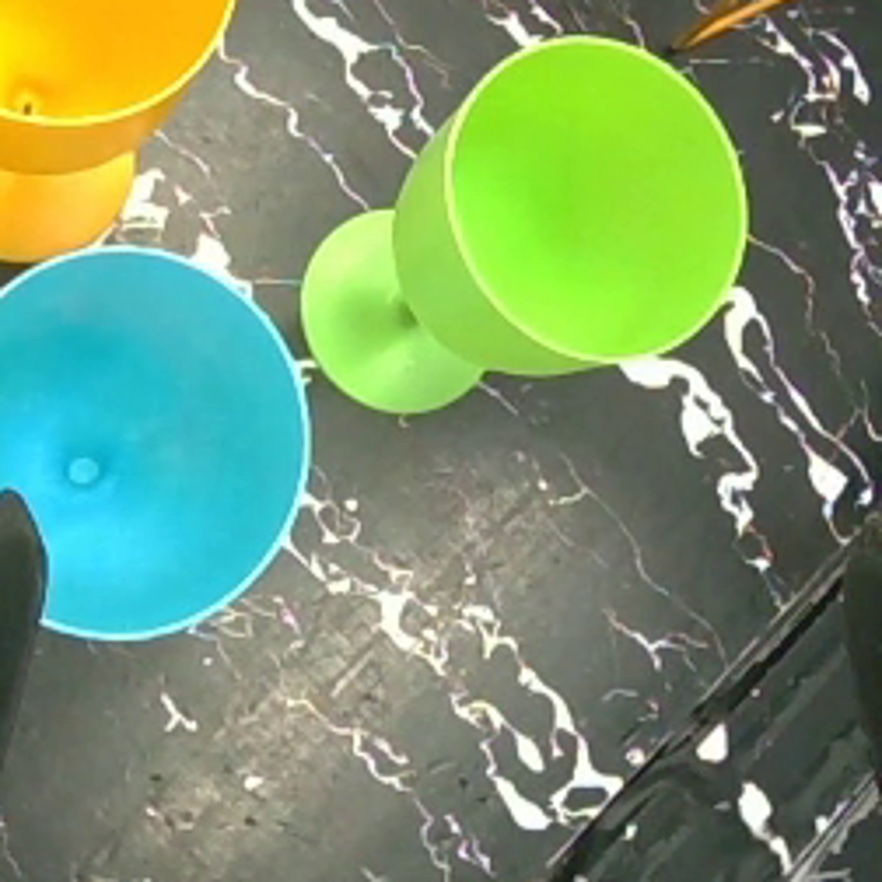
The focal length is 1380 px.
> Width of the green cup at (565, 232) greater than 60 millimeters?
yes
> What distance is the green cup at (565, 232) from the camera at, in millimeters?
407 millimeters
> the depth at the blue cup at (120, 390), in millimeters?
377 millimeters
